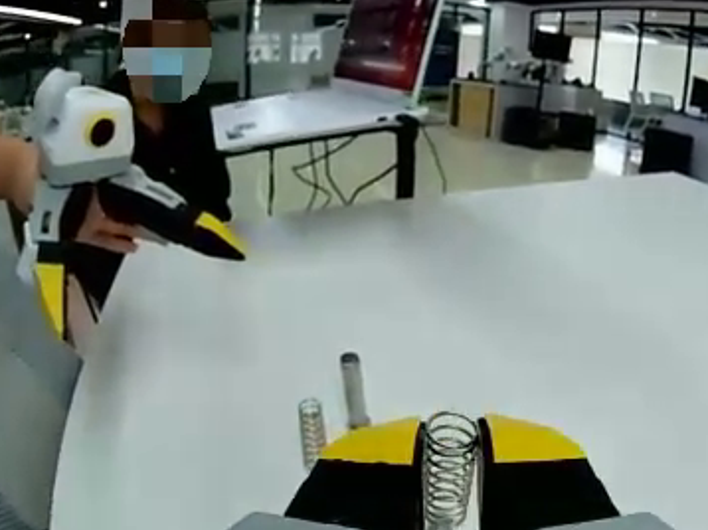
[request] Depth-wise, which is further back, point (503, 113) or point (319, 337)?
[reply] Point (503, 113).
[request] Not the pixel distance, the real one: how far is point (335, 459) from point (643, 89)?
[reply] 6.306 metres.
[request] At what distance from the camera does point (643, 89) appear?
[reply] 4.391 metres.
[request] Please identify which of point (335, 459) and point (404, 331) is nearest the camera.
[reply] Point (335, 459).
